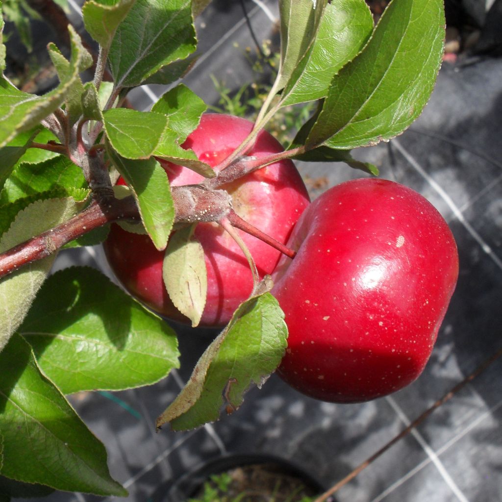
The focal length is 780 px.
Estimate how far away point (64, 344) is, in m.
0.28
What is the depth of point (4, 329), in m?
0.22
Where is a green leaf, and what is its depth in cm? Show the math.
Location: (97, 335)
Edge pixels: (32, 306), (176, 366)
Apparent size = √((176 − 32)² + (366 − 306)²) = 156 px
True size ≈ 5.6 cm
Depth = focal length × true size / apparent size = 780 × 5.6 / 156 = 28.0 cm
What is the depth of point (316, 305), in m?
0.25
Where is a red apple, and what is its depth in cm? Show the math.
Location: (363, 290)
Edge pixels: (332, 400), (395, 183)
Apparent size = √((395 − 332)² + (400 − 183)²) = 226 px
True size ≈ 7.3 cm
Depth = focal length × true size / apparent size = 780 × 7.3 / 226 = 25.2 cm
